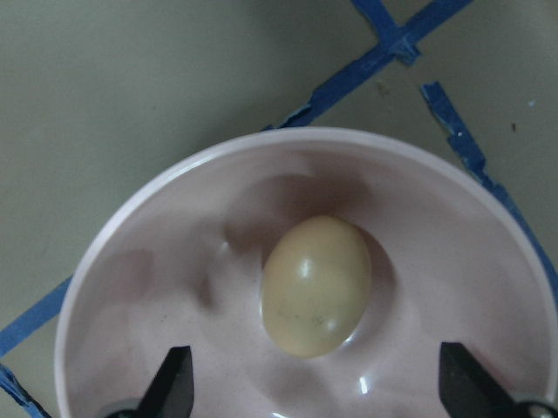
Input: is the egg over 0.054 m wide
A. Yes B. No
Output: B
